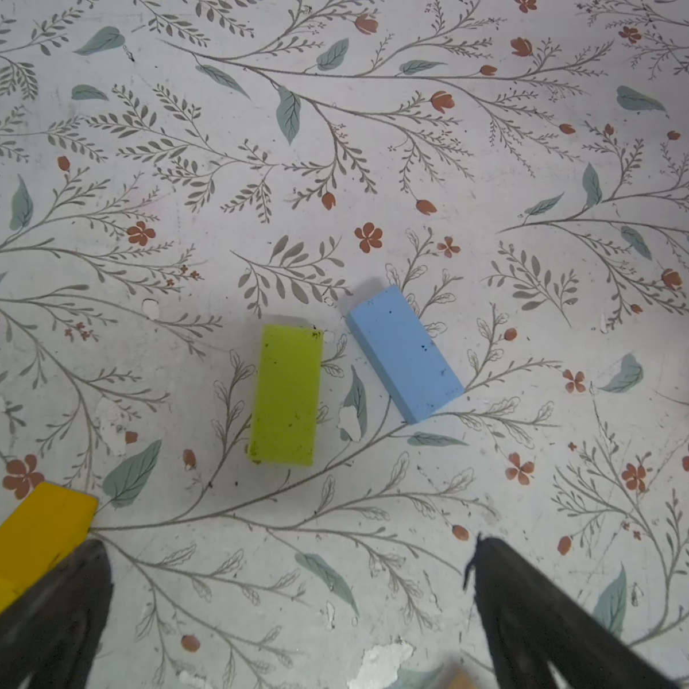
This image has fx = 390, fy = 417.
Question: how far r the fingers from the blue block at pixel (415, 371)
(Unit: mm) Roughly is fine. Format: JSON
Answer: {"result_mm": 115}

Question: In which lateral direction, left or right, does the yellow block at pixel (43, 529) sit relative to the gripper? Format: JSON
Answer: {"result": "left"}

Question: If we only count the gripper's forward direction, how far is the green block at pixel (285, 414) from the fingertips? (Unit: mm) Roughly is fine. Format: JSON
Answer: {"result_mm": 84}

